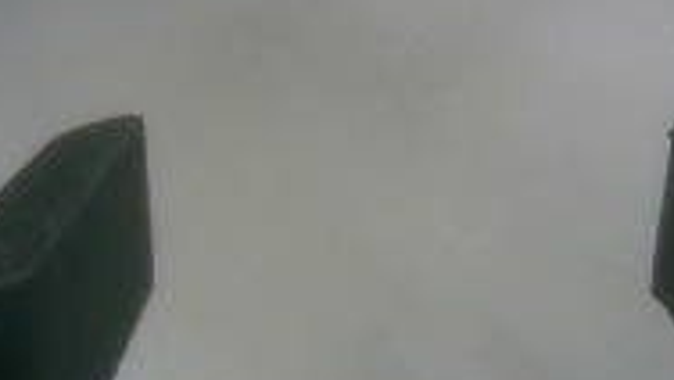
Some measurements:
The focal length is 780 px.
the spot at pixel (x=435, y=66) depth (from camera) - 231 millimetres
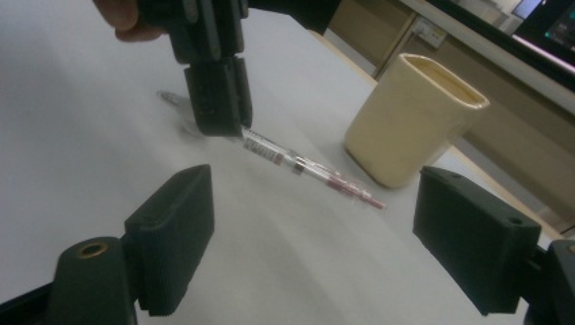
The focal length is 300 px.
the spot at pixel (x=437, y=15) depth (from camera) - 1413 millimetres
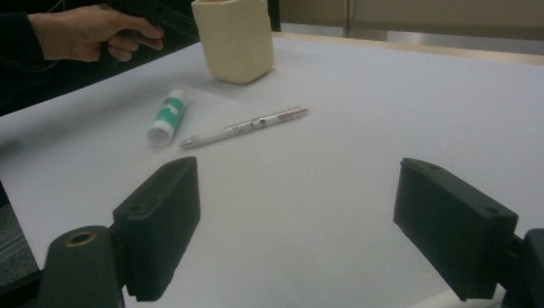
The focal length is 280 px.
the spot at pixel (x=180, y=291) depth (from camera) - 170 millimetres
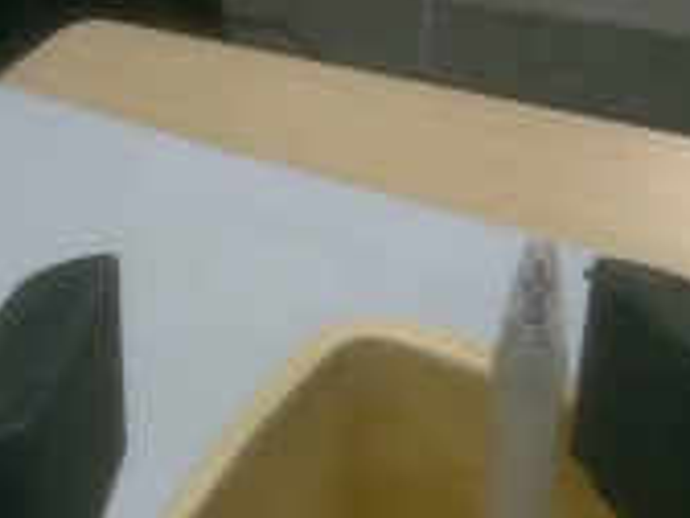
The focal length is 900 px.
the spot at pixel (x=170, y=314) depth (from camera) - 328 millimetres
